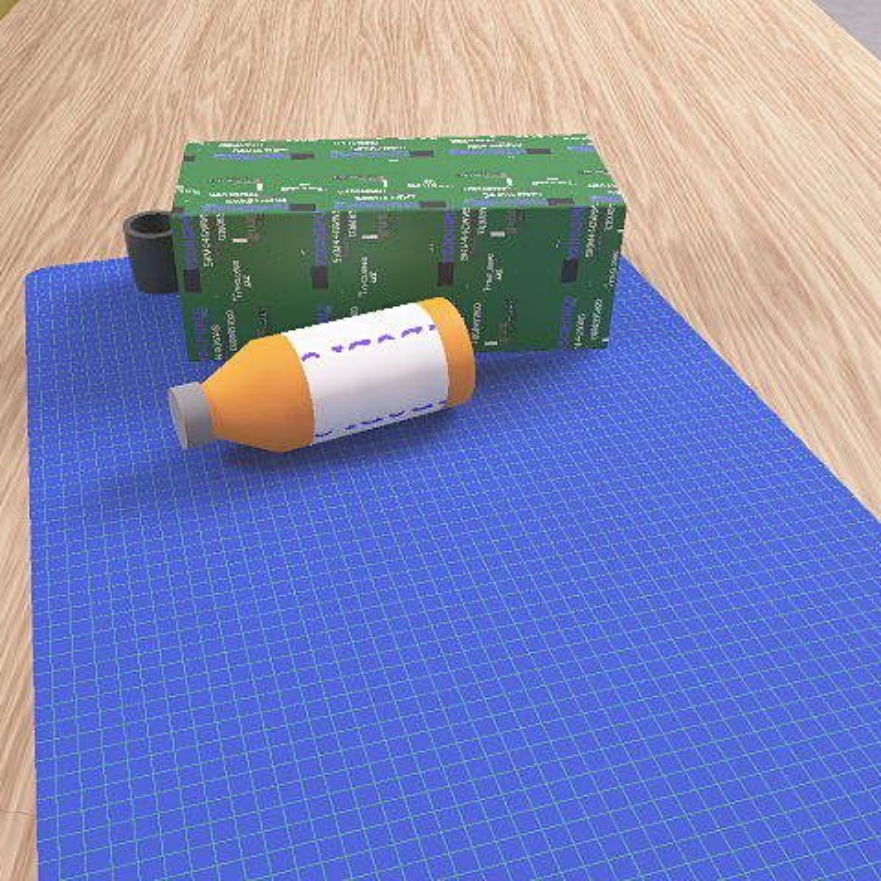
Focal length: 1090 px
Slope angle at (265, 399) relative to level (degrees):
61
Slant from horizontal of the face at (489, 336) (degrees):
90
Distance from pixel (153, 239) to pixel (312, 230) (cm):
12.7
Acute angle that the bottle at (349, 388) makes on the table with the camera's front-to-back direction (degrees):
62
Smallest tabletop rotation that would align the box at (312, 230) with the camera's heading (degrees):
83
